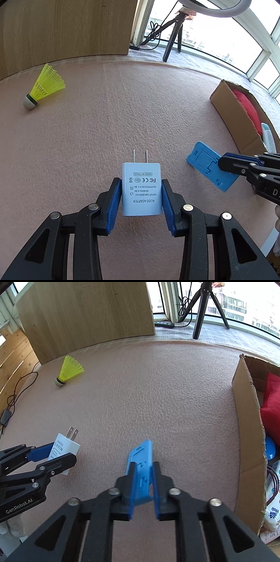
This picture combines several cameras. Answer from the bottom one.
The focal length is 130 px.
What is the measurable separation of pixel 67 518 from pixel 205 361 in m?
0.304

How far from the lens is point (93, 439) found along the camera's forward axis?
0.198 m

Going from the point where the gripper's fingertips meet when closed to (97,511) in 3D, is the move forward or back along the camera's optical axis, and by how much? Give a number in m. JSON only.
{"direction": "back", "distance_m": 0.070}

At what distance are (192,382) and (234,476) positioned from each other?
0.161m

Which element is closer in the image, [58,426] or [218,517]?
[218,517]

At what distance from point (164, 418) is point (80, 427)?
0.470 feet

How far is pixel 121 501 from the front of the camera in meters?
0.070

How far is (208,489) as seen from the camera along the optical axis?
0.417 ft

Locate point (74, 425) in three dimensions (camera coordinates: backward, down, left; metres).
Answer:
(-0.222, 0.006, 0.119)

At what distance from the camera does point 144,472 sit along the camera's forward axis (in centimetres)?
11.4

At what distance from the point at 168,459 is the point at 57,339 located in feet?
1.830

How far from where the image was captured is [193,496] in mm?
128

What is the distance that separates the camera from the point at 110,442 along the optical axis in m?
0.188

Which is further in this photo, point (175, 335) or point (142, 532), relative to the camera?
point (175, 335)

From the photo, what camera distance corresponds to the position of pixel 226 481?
0.125 m

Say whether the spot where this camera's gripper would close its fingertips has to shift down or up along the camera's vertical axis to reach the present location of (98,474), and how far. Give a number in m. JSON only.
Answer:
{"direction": "down", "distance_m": 0.027}

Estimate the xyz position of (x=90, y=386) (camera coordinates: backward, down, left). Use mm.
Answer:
(-264, -77, 106)

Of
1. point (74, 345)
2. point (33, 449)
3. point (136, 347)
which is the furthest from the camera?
point (74, 345)

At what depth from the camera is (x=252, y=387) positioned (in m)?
0.106

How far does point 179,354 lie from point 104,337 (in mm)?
261

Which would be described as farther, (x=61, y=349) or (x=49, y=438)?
(x=61, y=349)

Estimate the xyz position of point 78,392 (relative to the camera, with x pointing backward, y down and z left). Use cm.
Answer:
(-26.5, -6.6, 13.6)

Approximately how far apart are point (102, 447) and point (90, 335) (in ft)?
1.270

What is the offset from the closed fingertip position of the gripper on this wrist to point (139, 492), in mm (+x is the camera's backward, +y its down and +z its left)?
(23, 14, 6)

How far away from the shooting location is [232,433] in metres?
0.151

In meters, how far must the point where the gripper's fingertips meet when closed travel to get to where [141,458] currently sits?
0.012

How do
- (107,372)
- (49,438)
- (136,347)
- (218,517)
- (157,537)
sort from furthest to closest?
1. (136,347)
2. (107,372)
3. (49,438)
4. (157,537)
5. (218,517)
